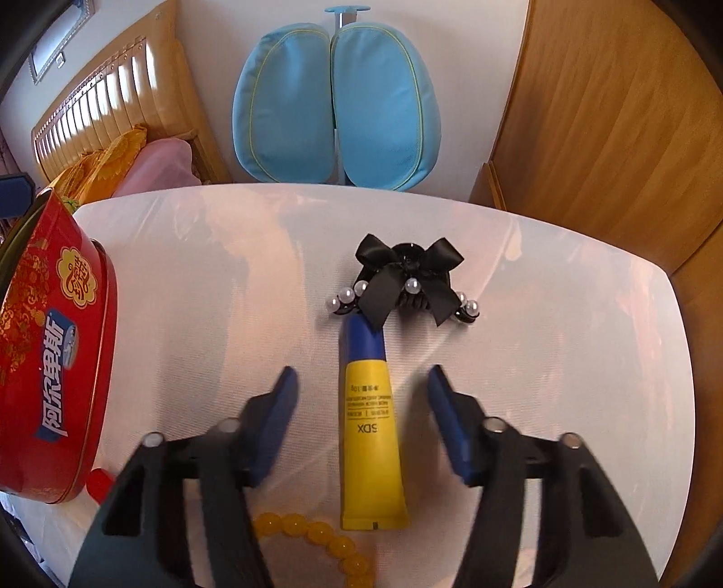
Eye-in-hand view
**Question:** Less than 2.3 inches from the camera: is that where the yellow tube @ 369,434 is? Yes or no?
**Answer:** No

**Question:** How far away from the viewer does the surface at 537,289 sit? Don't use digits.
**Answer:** Six inches

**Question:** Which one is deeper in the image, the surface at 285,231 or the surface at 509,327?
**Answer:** The surface at 285,231

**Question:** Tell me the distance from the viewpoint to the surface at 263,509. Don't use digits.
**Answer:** Four inches

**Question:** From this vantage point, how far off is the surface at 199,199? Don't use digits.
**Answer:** Eight inches

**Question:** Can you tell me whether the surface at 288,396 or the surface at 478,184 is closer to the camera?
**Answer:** The surface at 288,396

